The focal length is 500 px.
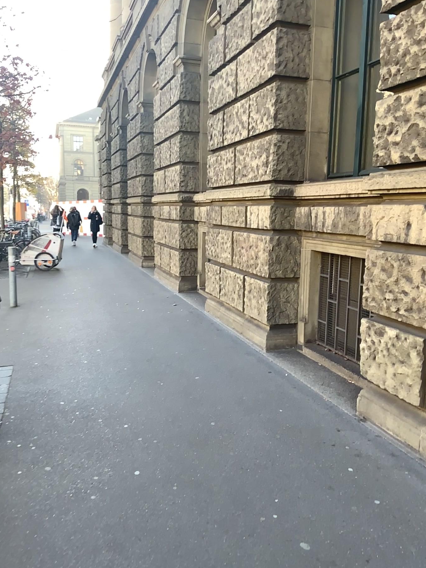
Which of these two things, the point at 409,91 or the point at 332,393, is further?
the point at 332,393

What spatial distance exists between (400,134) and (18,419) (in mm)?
3247

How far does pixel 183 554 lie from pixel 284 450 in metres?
1.14

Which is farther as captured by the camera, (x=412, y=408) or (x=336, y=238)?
(x=336, y=238)

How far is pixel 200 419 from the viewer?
3623 mm

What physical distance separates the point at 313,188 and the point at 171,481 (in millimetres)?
3065

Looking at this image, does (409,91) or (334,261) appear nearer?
(409,91)

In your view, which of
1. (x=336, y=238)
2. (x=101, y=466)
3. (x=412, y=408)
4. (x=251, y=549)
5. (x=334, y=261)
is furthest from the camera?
(x=334, y=261)

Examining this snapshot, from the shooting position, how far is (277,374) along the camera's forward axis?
4.72 m

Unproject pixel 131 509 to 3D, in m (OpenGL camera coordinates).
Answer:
(-0.41, -1.13, -2.52)

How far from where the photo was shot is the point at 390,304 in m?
3.37

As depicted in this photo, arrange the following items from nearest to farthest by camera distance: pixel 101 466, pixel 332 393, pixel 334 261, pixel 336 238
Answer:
pixel 101 466
pixel 332 393
pixel 336 238
pixel 334 261

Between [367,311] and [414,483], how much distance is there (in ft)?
4.11

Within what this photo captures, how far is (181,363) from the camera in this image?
4958mm

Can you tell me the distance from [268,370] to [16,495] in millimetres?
2741

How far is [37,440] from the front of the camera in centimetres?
326

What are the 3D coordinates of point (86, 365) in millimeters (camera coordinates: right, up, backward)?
(-1196, -772, -4755)

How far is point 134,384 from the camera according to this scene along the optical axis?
14.2ft

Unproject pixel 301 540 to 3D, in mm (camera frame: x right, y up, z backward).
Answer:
(407, -1176, -2315)

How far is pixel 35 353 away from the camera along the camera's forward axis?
5.00m

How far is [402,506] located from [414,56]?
2.59m

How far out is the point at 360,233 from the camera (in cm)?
397

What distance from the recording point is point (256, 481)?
2.80 m
